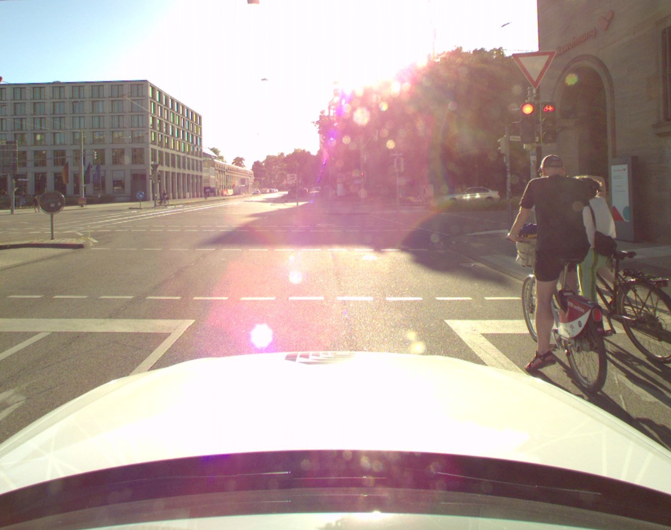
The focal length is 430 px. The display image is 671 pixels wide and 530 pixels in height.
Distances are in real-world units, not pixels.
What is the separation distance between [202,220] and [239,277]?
47.5 ft

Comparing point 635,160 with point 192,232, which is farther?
point 192,232

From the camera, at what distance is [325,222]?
65.3 ft

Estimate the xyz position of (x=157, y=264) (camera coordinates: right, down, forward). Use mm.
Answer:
(-3806, -27, 9155)

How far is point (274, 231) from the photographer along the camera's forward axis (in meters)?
16.2

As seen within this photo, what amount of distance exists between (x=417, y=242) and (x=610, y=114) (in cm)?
587

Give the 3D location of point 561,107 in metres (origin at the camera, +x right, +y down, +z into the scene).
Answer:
(7.00, -4.83, 13.22)

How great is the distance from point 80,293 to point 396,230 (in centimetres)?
1178

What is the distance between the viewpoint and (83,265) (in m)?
8.97

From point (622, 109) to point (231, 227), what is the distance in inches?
530

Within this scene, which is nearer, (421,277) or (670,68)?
(421,277)

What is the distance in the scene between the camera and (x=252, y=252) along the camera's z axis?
10836 mm

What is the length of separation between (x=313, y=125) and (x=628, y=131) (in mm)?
43641

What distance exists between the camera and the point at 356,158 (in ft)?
149

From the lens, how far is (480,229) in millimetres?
16324

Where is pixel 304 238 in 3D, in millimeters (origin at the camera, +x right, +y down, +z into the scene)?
(-1033, -859, 13967)

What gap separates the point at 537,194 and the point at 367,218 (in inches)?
703

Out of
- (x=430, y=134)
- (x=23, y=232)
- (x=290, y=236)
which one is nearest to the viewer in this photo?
(x=290, y=236)

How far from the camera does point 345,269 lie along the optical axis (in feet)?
28.4

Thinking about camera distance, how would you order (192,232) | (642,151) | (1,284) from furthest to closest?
(192,232) > (642,151) > (1,284)

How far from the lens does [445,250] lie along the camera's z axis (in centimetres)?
1147

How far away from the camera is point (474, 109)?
4715 cm

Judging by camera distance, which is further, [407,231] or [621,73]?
[407,231]
